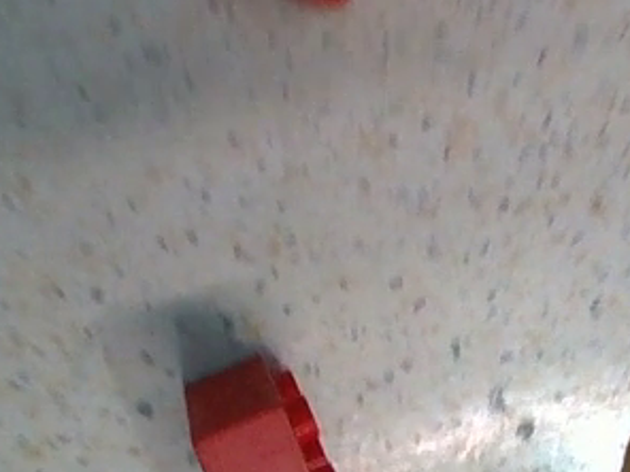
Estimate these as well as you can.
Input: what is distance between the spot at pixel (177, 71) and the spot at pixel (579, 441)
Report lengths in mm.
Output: About 131 millimeters
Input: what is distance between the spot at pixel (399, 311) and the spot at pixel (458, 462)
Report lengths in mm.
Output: About 40 millimeters
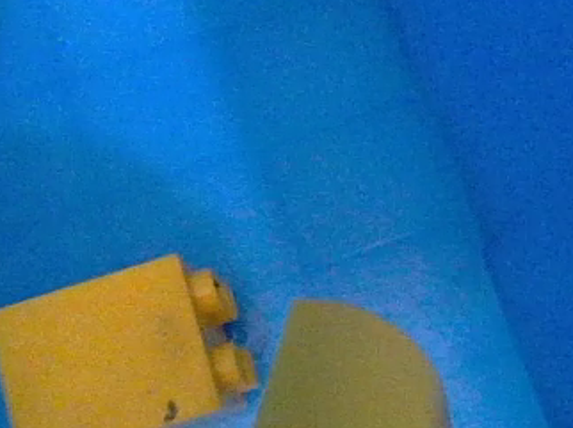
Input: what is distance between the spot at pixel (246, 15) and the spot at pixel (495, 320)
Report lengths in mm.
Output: About 100 millimeters
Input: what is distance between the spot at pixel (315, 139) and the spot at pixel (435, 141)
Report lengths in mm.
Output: About 30 millimeters
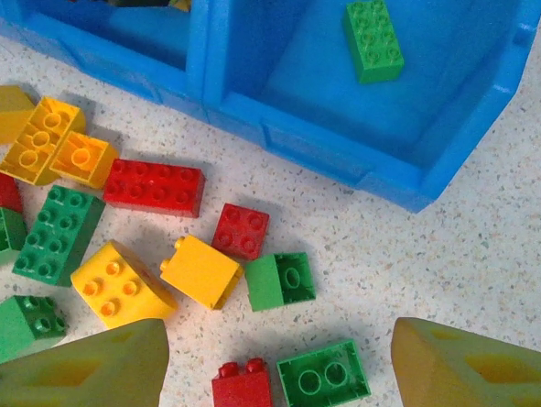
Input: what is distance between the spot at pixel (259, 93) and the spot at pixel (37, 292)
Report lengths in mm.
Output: About 214 millimeters
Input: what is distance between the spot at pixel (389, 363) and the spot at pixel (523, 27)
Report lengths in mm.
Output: About 199 millimeters
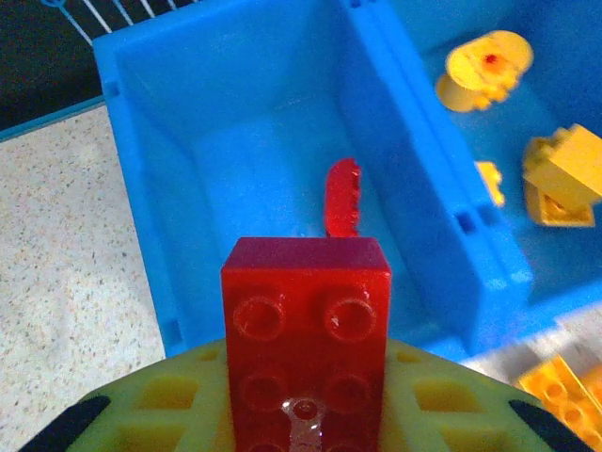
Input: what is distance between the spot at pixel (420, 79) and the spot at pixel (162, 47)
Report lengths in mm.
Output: About 149 millimeters
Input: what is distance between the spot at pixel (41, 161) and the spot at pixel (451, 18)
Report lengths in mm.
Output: About 361 millimeters
